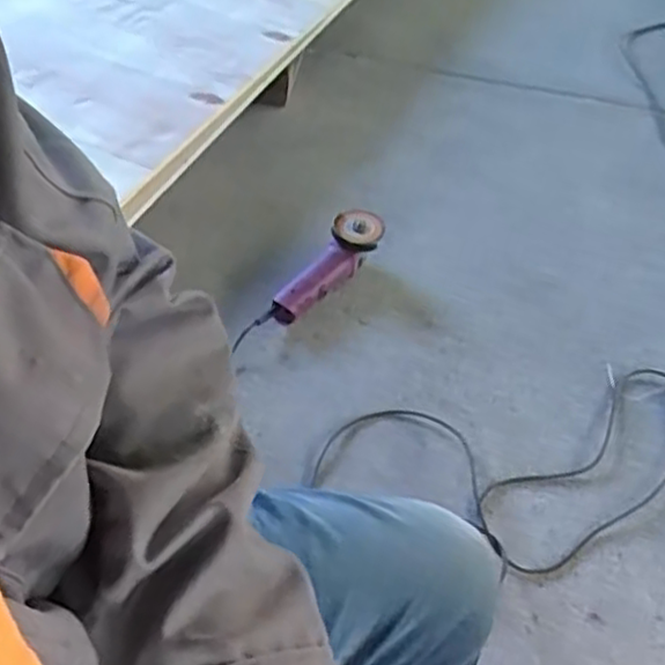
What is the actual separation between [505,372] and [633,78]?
1.056m

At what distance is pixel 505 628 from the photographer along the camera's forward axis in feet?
3.513

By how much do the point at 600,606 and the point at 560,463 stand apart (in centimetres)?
23.0

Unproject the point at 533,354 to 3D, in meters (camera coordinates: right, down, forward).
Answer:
(0.354, 0.039, 1.358)

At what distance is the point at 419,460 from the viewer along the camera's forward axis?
1.206 m

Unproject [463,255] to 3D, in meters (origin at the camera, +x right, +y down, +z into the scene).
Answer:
(0.259, -0.154, 1.527)

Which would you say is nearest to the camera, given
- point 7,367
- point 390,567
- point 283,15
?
point 7,367

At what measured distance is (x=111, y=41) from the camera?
1655 mm

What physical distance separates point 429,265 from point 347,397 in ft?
1.211

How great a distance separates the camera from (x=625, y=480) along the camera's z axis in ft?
4.024

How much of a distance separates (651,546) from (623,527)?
0.153 feet

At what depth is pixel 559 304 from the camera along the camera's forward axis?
1.483m

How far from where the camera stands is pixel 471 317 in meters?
1.426

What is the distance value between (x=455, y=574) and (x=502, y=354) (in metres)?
0.808

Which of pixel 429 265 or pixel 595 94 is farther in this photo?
pixel 595 94

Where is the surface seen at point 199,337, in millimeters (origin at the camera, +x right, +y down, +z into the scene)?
(-69, 2, 399)

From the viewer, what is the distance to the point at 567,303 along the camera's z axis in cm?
149.1

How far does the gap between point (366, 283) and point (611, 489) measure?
21.15 inches

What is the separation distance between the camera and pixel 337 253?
1.424 meters

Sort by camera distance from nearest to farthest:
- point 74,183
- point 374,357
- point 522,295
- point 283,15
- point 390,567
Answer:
point 74,183, point 390,567, point 374,357, point 522,295, point 283,15

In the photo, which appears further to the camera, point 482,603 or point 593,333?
point 593,333

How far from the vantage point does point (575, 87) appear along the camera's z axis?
2.029 metres
